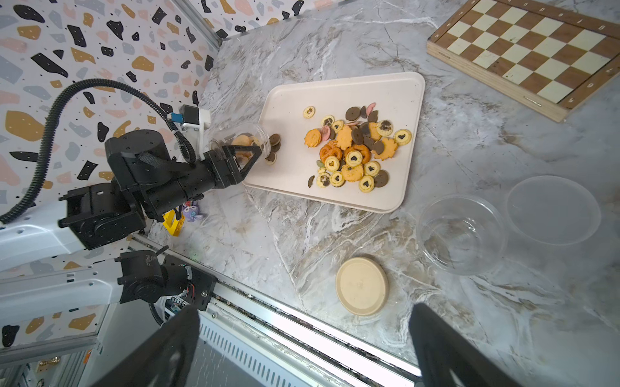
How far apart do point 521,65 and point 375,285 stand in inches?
14.83

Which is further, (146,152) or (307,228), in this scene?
(307,228)

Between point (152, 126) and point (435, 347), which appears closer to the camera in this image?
point (435, 347)

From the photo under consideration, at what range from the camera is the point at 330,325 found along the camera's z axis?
364 mm

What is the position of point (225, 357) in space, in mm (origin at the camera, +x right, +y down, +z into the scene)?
(-158, 304, 428)

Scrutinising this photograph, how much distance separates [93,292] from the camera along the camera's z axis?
0.370 metres

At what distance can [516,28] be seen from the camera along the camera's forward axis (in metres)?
0.340

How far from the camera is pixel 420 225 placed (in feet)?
1.132

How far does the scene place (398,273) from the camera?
1.120 ft

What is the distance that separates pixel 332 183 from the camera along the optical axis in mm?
428

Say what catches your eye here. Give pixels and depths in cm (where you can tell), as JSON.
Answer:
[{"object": "cookies", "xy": [352, 147], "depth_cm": 42.0}, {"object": "beige round lid", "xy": [362, 285], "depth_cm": 34.2}, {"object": "cream tray", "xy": [339, 91], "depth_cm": 49.5}, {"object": "wooden chessboard", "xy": [523, 50], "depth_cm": 32.6}, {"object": "tabletop", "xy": [302, 234], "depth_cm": 43.4}, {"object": "clear flat lid", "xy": [552, 210]}]

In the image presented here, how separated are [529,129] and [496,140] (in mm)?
40

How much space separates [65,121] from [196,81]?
402 mm

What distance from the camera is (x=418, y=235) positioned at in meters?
0.344

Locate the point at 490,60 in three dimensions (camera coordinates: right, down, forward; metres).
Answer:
(0.293, -0.195, 0.343)

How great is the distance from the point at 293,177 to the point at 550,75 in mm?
426

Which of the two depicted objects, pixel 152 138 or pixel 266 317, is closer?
pixel 152 138

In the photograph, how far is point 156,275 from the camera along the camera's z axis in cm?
43.7
